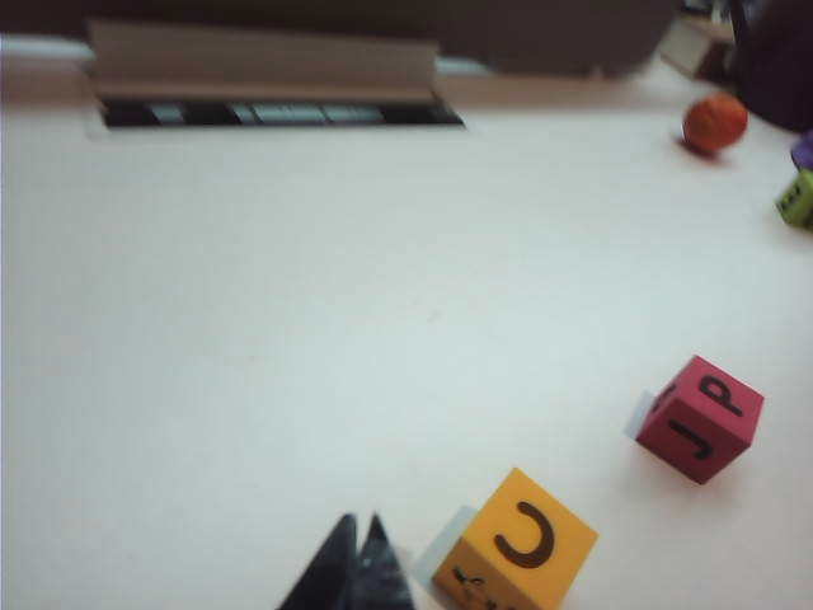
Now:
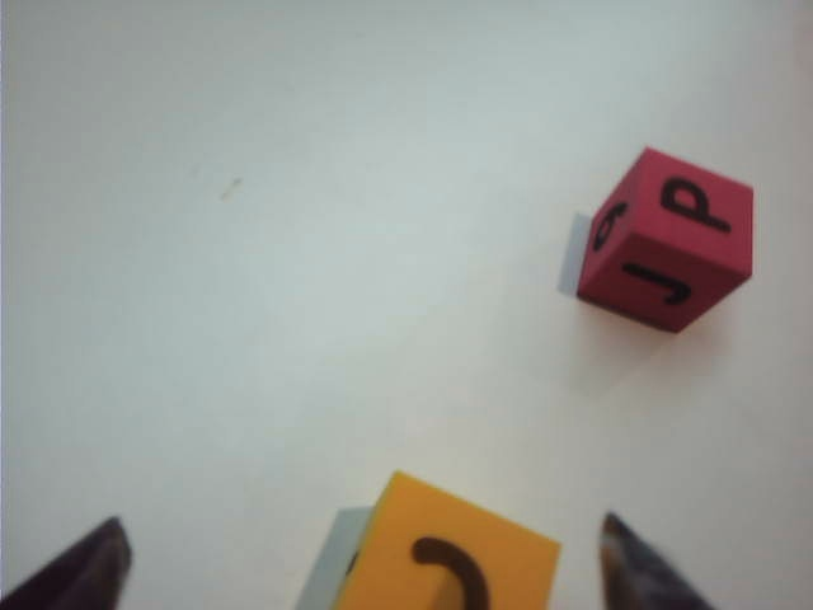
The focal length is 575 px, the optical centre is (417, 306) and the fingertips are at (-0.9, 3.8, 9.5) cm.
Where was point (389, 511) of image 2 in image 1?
[507, 485]
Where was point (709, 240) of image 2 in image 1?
[727, 417]
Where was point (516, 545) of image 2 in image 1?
[573, 526]
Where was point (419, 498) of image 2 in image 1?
[525, 484]
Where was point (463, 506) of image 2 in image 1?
[547, 496]
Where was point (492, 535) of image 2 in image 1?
[561, 516]
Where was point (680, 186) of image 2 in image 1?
[713, 381]
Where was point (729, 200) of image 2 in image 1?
[745, 398]
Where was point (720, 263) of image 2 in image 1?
[732, 432]
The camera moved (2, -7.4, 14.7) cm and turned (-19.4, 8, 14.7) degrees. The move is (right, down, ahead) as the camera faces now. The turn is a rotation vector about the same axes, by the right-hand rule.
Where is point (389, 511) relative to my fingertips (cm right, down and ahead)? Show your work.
In image 1: (507, 485)
Lens distortion: small
With the camera's turn undone = (507, 485) rotated by (19.4, -8, -14.7) degrees = (440, 269)
Disparity in y = 269 - 511 = -242 px
Pixels from centre = 269 - 306 = -37 px
Depth = (focal length · move down - pixels from centre · move ahead) / disparity = (575 · (-7.4) - (-37) · 14.7) / (-242) = (-4255 - (-543.9)) / (-242) = -3711.1 / (-242) = 15.3 cm
Right of the camera = (x - centre x) · depth / focal length = (389 - 417) · 15.3 / 575 = -0.7 cm
Down from the camera = (y - centre y) · depth / focal length = (511 - 306) · 15.3 / 575 = 5.5 cm
From the fingertips = (right, down, depth) - fingertips = (-0.7, 5.5, 15.3) - (-0.9, 3.8, 9.5) = (0.2, 1.7, 5.8) cm
Would closing now pinch that exact spot? no
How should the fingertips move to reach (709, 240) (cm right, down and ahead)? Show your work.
In image 1: (727, 417)
Lens distortion: small
With the camera's turn undone = (727, 417) rotated by (19.4, -8, -14.7) degrees = (626, 153)
Disparity in y = 153 - 240 = -87 px
Pixels from centre = 153 - 306 = -153 px
Depth = (focal length · move down - pixels from centre · move ahead) / disparity = (575 · (-7.4) - (-153) · 14.7) / (-87) = (-4255 - (-2249.1)) / (-87) = -2005.9 / (-87) = 23.1 cm
Right of the camera = (x - centre x) · depth / focal length = (709 - 417) · 23.1 / 575 = 11.7 cm
Down from the camera = (y - centre y) · depth / focal length = (240 - 306) · 23.1 / 575 = -2.7 cm
From the fingertips = (right, down, depth) - fingertips = (11.7, -2.7, 23.1) - (-0.9, 3.8, 9.5) = (12.6, -6.5, 13.6) cm
Would closing now pinch that exact spot? no
